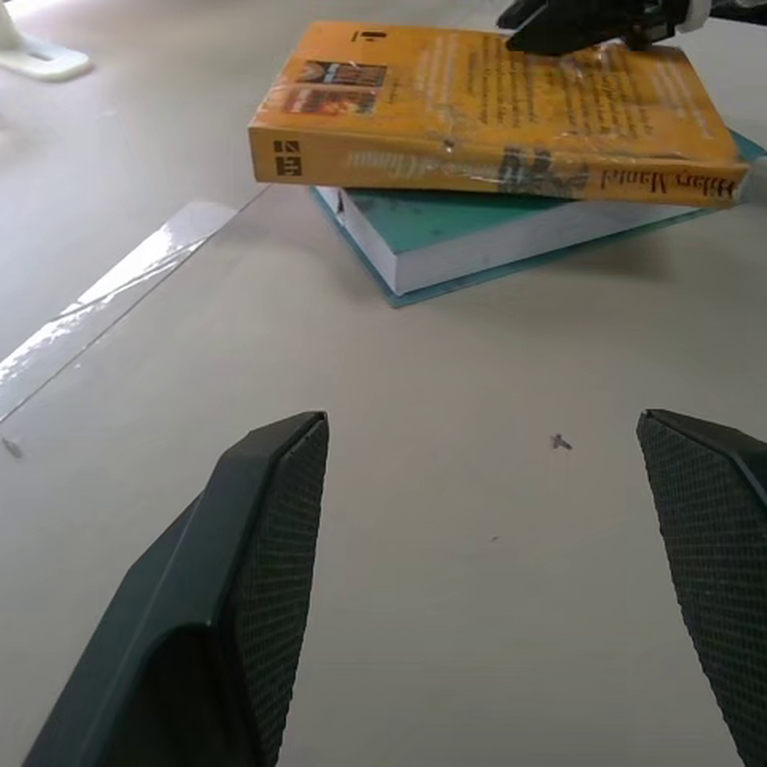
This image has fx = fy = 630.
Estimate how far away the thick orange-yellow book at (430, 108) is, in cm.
32.3
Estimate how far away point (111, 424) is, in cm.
24.5
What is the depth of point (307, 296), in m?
0.309
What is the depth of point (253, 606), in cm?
6.5
